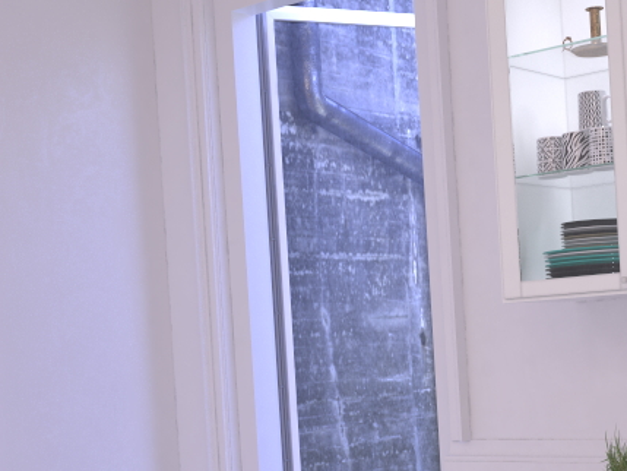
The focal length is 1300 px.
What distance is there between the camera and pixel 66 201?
468 cm

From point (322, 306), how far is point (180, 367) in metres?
0.59

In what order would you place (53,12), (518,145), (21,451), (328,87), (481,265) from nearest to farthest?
(518,145) → (481,265) → (21,451) → (53,12) → (328,87)

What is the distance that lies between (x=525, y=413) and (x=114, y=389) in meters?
1.61

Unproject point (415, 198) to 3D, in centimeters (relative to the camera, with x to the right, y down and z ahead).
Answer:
(41, -15, 518)

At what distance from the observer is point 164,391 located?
4.91 m

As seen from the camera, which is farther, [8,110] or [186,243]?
[186,243]

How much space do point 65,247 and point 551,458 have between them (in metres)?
1.90

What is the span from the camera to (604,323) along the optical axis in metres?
3.72

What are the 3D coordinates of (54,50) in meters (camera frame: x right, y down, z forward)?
(-0.91, -0.64, 4.71)

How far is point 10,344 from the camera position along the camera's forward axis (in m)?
4.43

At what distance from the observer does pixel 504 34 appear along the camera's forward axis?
11.5 ft

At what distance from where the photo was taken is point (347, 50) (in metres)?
5.13

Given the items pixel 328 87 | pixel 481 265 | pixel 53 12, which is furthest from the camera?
pixel 328 87

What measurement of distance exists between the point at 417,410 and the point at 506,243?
1744 millimetres

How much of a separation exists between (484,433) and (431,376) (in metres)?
1.15

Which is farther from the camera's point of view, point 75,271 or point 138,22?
point 138,22

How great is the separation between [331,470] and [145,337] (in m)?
0.87

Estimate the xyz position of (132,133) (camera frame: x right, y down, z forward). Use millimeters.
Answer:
(-672, -373, 4936)

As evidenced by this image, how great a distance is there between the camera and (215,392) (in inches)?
188

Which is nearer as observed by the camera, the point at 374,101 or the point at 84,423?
the point at 84,423

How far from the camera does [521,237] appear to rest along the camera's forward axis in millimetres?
3456

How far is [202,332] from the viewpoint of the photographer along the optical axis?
15.7 ft
